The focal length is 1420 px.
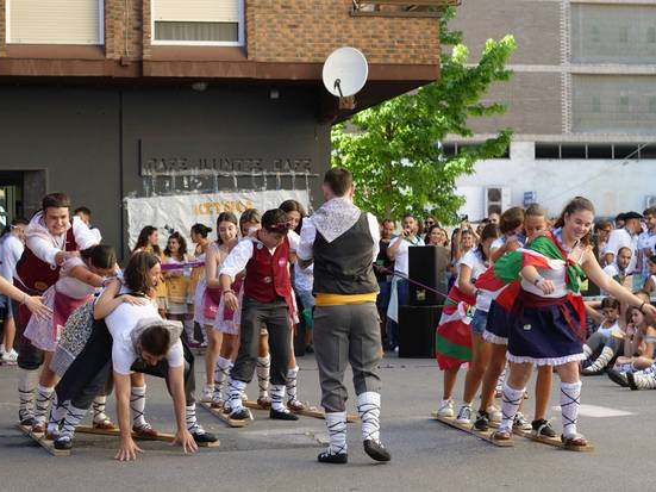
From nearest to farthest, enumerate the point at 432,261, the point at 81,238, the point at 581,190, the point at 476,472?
the point at 476,472
the point at 81,238
the point at 432,261
the point at 581,190

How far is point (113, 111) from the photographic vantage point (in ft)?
70.7

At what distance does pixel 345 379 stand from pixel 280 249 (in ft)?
13.6

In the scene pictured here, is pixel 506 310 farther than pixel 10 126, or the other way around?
pixel 10 126

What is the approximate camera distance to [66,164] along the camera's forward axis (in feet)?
70.1

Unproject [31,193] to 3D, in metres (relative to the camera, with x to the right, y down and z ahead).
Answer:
(-4.48, -0.79, 21.47)

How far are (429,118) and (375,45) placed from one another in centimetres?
1265

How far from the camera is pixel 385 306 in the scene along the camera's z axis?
2137 cm

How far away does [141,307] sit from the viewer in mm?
10214

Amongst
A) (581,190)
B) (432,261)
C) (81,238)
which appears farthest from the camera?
(581,190)

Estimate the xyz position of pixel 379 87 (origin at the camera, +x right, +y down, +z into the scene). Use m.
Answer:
(0.79, -2.44, 21.96)

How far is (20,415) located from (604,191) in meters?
45.7

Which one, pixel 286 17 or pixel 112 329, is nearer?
pixel 112 329

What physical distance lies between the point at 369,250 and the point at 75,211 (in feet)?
35.4

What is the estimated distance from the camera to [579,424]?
471 inches

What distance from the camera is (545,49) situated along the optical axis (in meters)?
54.8

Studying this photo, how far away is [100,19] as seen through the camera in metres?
21.0

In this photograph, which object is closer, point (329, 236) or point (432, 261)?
point (329, 236)

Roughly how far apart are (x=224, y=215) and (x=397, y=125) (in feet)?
71.4

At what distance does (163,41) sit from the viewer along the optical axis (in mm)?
21180

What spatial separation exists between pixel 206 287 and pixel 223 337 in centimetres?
51

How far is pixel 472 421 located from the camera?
12232 mm

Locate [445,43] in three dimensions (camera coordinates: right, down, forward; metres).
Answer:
(2.85, -4.89, 34.47)
